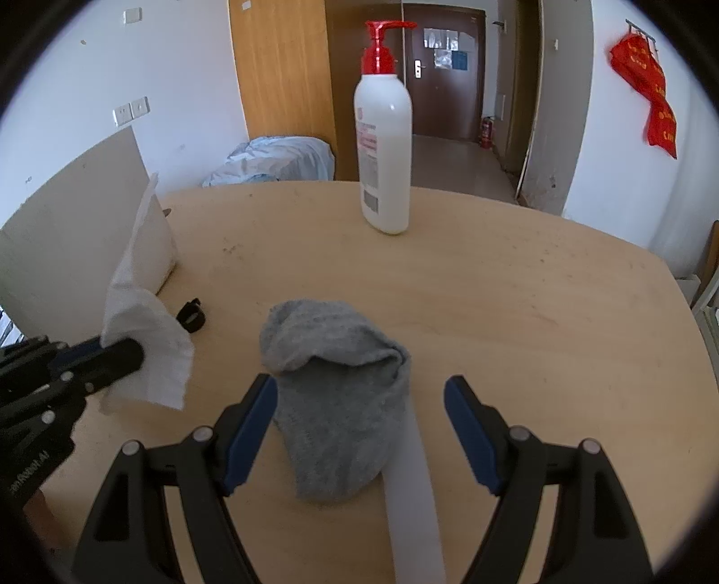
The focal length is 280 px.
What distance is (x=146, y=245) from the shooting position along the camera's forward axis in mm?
196

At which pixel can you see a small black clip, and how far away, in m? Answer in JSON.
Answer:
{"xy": [191, 316], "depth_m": 0.191}

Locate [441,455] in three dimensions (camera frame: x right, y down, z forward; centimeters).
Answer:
(4.3, 7.8, 12.4)

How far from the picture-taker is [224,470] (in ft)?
0.202

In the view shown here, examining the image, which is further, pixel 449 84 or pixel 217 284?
pixel 449 84

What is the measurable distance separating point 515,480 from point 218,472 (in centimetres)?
8.1

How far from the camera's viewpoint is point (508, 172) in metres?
2.278

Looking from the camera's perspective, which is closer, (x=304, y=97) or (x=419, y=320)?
(x=419, y=320)

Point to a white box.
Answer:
(86, 234)

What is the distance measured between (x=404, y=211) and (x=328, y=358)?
0.526 ft

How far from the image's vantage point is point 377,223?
0.817 feet

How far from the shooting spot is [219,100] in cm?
104.4

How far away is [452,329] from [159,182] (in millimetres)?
1351

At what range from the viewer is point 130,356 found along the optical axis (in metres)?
0.102

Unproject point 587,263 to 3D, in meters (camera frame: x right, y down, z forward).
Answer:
(0.246, -0.046, 0.221)

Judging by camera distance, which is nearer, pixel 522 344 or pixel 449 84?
pixel 522 344

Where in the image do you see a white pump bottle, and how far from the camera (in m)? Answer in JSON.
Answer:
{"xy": [384, 148], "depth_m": 0.191}

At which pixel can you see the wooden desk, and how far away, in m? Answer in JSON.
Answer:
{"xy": [517, 315], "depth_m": 0.182}

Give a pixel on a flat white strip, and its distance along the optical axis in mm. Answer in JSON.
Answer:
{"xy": [411, 494], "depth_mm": 105}

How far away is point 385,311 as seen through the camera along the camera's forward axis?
192 millimetres

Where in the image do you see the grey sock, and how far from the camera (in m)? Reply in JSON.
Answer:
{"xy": [337, 404], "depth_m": 0.133}

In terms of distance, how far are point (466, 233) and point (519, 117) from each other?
2.670m

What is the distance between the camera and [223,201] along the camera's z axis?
1.146 feet
